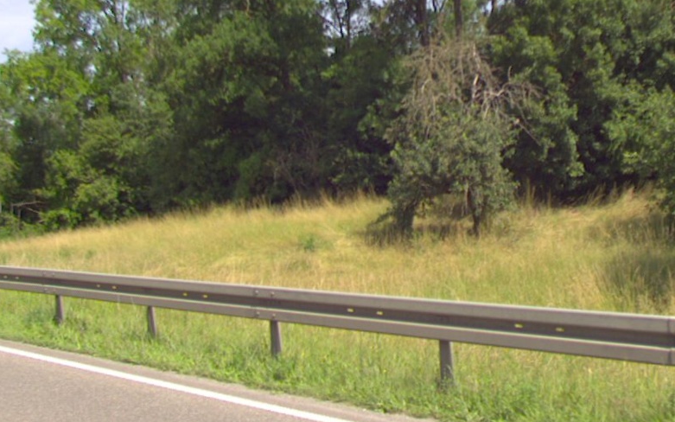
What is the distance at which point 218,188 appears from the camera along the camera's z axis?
50.9 metres

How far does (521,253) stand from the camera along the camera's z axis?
85.5 feet

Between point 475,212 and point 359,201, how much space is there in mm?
10248

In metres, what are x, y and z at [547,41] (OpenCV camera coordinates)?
(8.33, -6.53, 33.65)

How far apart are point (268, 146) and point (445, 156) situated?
21078 millimetres

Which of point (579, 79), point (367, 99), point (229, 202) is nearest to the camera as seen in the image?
point (579, 79)

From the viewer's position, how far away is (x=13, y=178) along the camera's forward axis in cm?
7010

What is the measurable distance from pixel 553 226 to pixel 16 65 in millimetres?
45019

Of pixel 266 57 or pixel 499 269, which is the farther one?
pixel 266 57

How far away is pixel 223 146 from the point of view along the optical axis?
51.5 meters

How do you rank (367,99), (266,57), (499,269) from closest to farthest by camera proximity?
(499,269)
(367,99)
(266,57)

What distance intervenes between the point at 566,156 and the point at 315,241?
9.83 metres

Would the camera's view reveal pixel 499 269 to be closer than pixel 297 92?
Yes

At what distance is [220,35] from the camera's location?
151 ft

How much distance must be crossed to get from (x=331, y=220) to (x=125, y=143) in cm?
2530

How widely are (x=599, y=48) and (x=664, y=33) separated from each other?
10.7ft

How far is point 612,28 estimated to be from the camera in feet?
105

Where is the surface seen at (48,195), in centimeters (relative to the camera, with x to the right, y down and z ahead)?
(-2156, -113, 6555)

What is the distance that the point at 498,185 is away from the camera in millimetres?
27687

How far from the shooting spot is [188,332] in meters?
10.8

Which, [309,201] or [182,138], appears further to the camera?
[182,138]

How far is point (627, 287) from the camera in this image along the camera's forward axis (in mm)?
15971

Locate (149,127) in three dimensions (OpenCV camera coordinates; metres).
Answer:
(-13.74, -5.96, 63.74)
